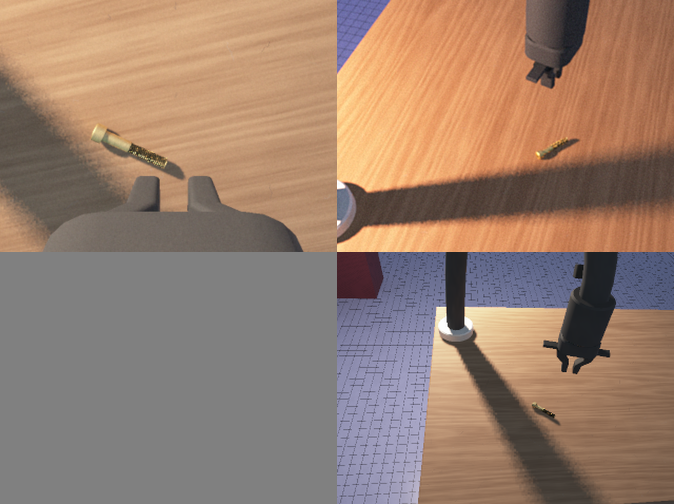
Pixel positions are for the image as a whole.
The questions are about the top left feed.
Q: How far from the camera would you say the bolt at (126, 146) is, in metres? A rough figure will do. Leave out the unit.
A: 0.26
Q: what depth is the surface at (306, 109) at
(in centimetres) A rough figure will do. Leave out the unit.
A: 26
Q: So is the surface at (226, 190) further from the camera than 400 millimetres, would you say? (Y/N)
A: N
